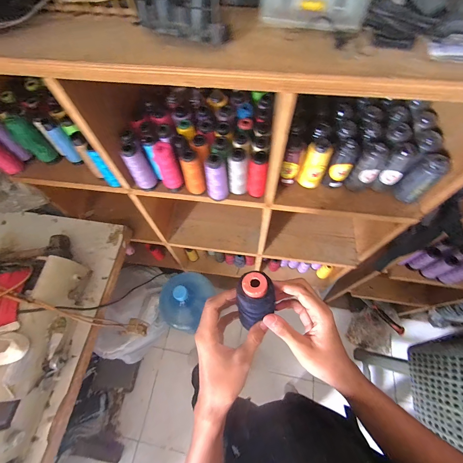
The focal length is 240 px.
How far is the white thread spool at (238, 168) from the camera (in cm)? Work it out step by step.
Endpoints: (237, 148), (237, 195)
True size ≈ 10.2 cm
Size in the image = 195 - 148 = 47 px
Distance = focal length · true size / size in the image = 240 · 10.2 / 47 = 52.1 cm
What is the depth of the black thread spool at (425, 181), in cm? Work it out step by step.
Endpoints: (397, 199), (446, 154)
True size ≈ 13.4 cm
Size in the image = √((446 - 397)² + (199 - 154)²) = 67 px
Distance = focal length · true size / size in the image = 240 · 13.4 / 67 = 48.0 cm
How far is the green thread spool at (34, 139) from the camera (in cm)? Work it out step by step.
Endpoints: (7, 115), (52, 162)
True size ≈ 15.5 cm
Size in the image = √((52 - 7)² + (162 - 115)²) = 65 px
Distance = focal length · true size / size in the image = 240 · 15.5 / 65 = 57.2 cm
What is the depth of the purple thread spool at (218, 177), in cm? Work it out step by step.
Endpoints: (213, 153), (219, 201)
True size ≈ 10.3 cm
Size in the image = √((219 - 213)² + (201 - 153)²) = 48 px
Distance = focal length · true size / size in the image = 240 · 10.3 / 48 = 51.5 cm
